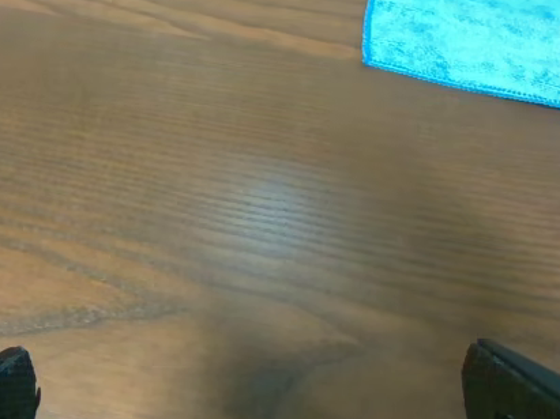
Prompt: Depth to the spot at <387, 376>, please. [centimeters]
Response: 19 centimeters.

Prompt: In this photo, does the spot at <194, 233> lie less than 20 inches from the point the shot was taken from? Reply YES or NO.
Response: YES.

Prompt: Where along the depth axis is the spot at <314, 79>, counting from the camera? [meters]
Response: 0.28 meters, roughly.

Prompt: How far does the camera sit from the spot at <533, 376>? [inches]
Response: I'd say 3 inches.

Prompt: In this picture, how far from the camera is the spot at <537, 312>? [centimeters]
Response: Approximately 21 centimeters.

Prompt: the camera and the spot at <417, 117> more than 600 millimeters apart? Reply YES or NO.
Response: NO.

